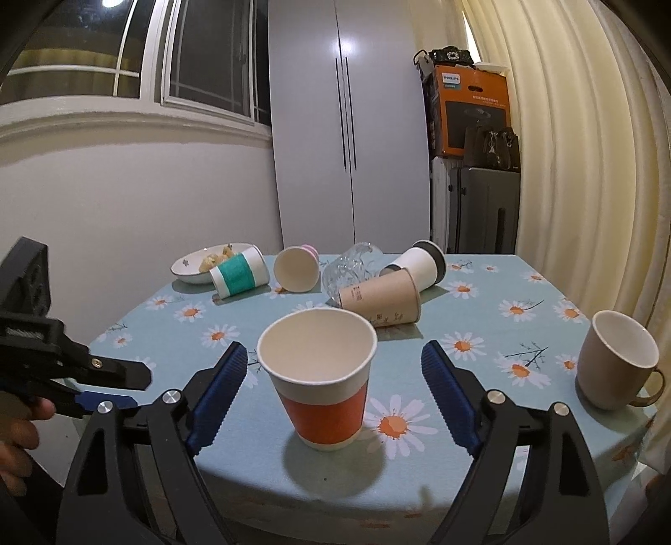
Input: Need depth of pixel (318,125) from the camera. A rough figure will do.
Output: about 1439 millimeters
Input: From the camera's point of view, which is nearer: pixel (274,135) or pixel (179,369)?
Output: pixel (179,369)
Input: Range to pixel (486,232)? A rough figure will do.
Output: about 1046 millimeters
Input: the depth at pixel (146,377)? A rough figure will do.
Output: about 122 millimeters
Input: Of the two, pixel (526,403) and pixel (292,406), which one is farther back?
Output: pixel (526,403)
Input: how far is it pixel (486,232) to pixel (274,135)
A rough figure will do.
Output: about 1411 millimeters
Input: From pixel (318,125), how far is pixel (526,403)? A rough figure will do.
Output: about 1701 millimeters
